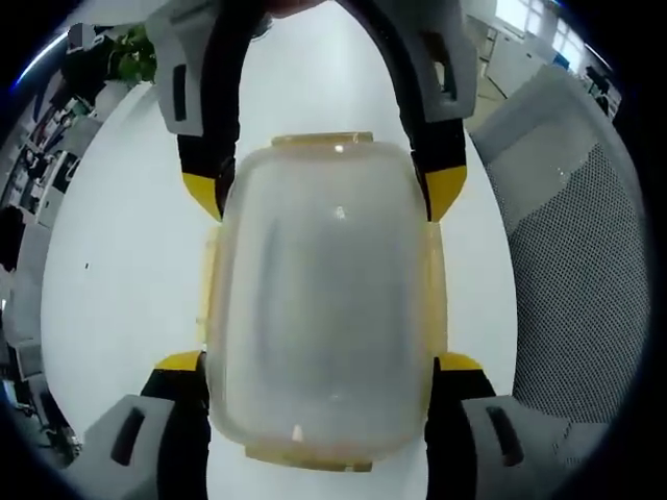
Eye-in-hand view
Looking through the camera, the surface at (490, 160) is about 199 mm away.
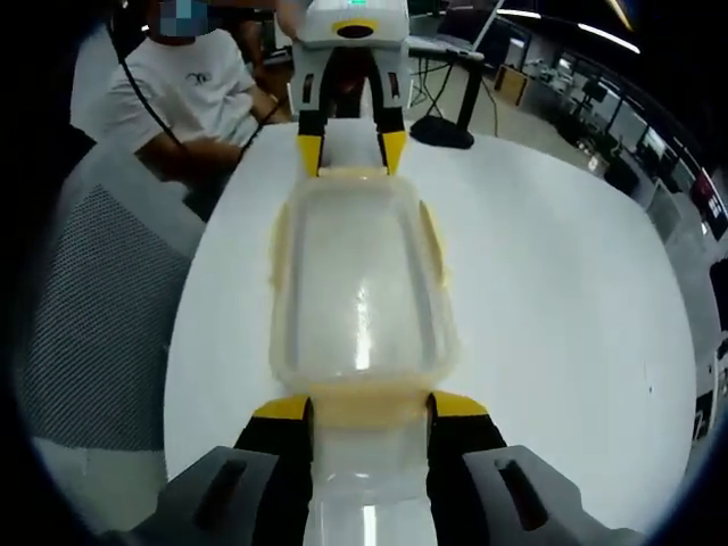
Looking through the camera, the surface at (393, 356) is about 155 mm away.
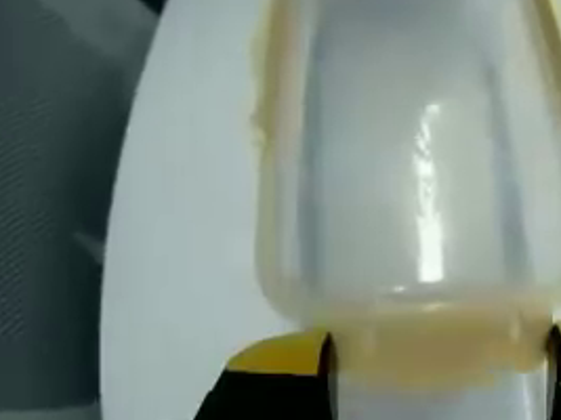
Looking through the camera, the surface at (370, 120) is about 176 mm away.
